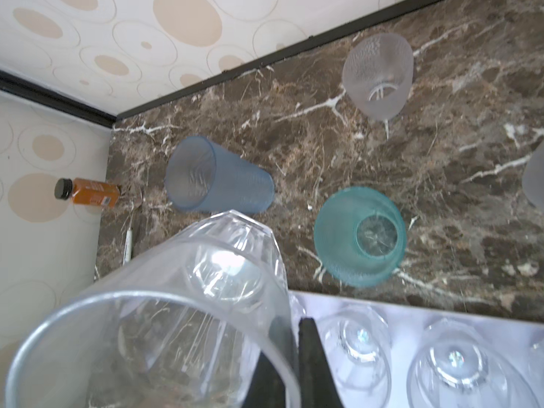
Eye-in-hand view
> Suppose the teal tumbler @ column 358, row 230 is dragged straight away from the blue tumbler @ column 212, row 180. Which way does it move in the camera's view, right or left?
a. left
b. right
b
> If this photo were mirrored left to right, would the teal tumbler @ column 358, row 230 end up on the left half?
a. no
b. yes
b
